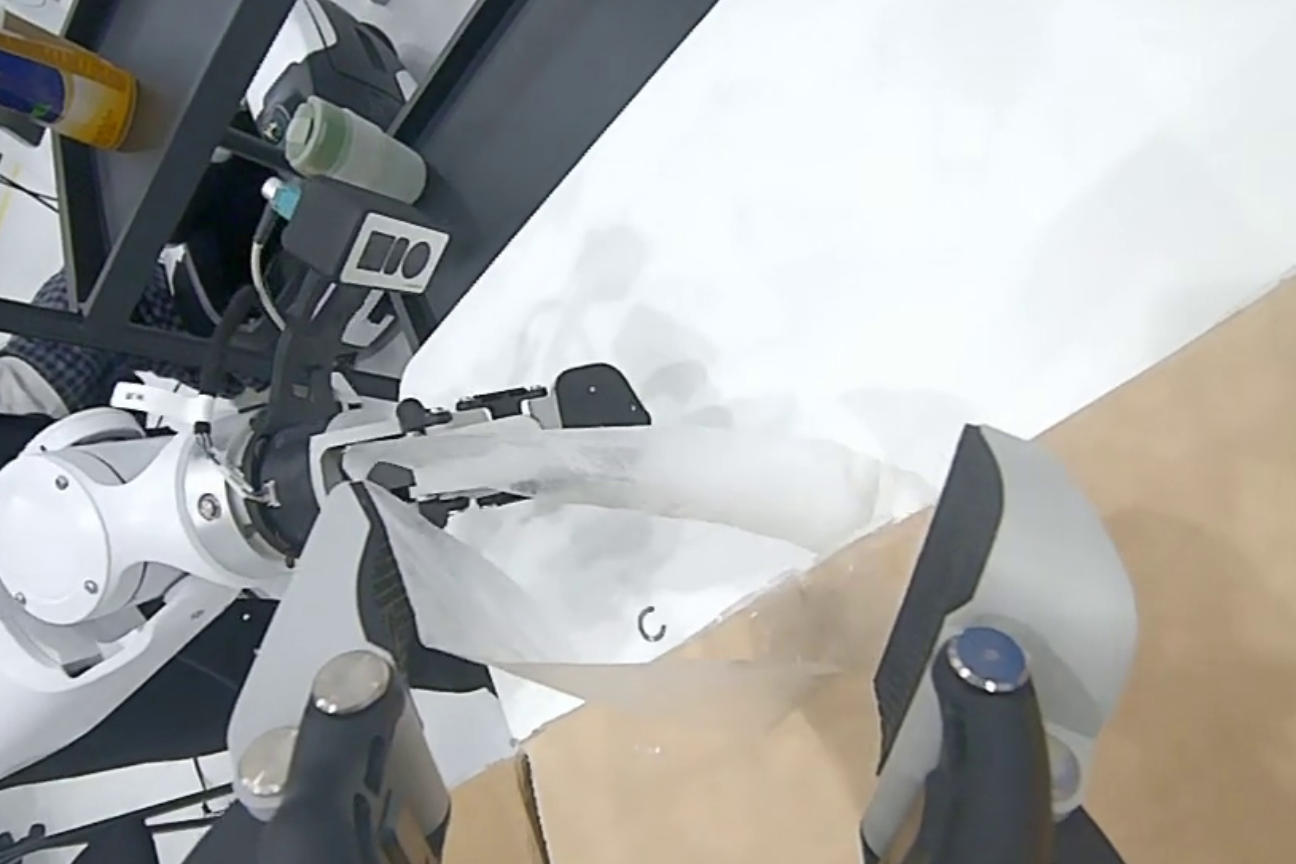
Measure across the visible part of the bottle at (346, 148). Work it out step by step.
Physical size ≈ 15.1 cm
Edge pixels: (286, 128), (425, 174)
Size in the image = sqrt((425 - 286)^2 + (174 - 128)^2) = 146 px
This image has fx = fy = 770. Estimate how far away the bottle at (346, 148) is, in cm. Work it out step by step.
Distance = focal length * physical size / size in the image = 770 * 15.1 / 146 = 79.6 cm
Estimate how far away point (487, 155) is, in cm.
86.8
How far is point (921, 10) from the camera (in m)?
0.35
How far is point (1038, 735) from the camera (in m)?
0.08
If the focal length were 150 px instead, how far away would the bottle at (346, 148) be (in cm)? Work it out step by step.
Distance = focal length * physical size / size in the image = 150 * 15.1 / 146 = 15.5 cm
